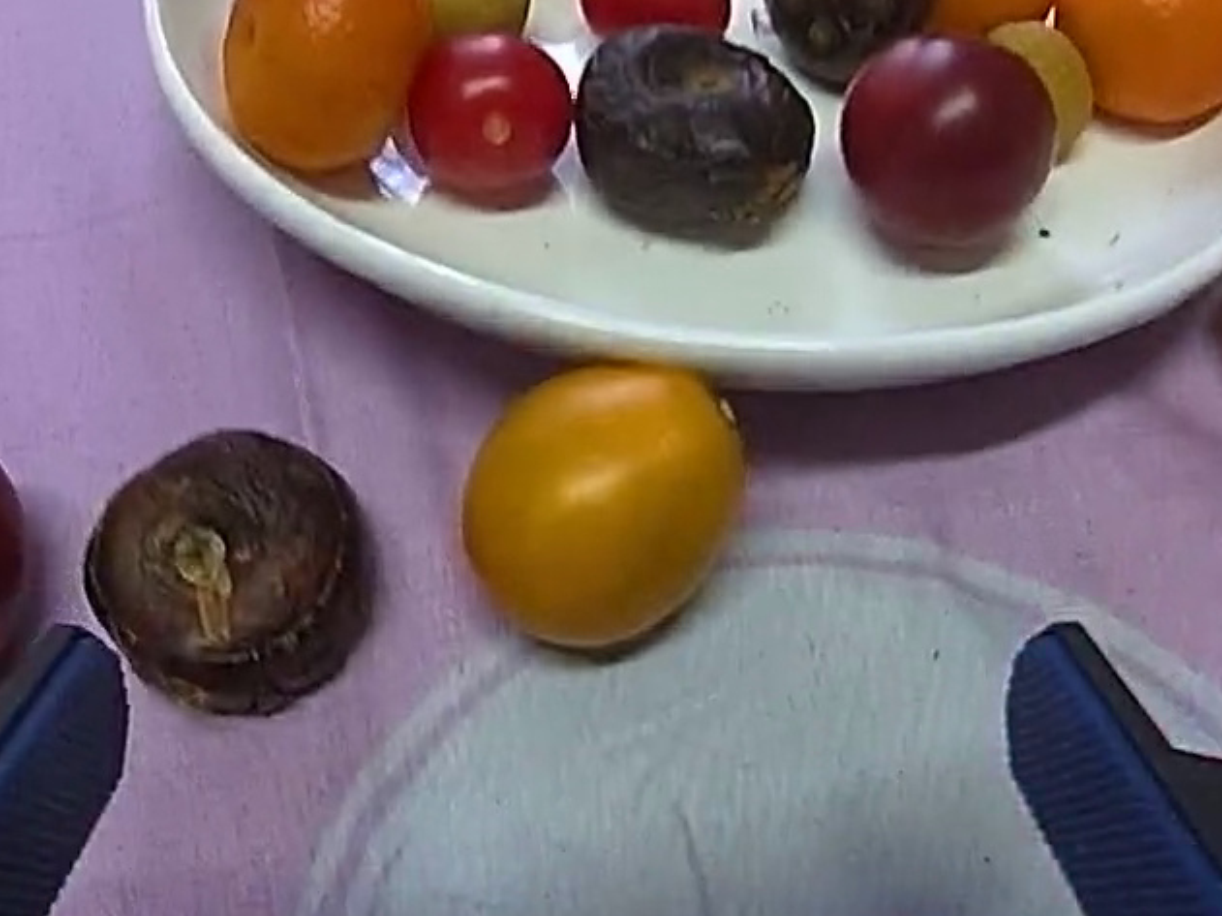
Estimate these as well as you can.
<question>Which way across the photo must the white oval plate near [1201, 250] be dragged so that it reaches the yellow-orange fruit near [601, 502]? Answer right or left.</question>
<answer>left</answer>
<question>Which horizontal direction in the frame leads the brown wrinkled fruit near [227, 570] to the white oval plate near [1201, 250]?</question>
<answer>right</answer>
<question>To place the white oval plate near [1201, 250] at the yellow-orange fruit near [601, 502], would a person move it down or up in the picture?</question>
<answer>down</answer>
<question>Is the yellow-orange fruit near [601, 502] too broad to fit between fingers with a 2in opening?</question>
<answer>no</answer>
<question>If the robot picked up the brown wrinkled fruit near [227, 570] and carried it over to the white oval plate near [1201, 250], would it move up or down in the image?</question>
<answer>up</answer>
